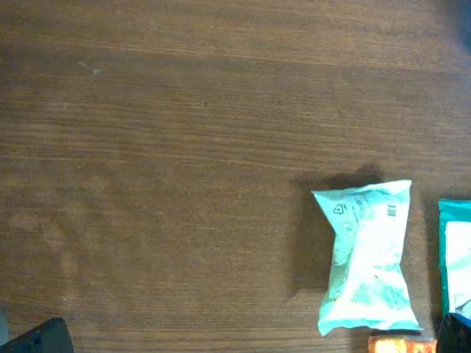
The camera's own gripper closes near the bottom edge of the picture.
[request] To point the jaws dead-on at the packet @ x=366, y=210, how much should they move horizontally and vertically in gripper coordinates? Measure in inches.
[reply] right 3.4 inches, down 2.4 inches
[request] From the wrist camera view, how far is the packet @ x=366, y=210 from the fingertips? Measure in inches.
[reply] 8.6 inches
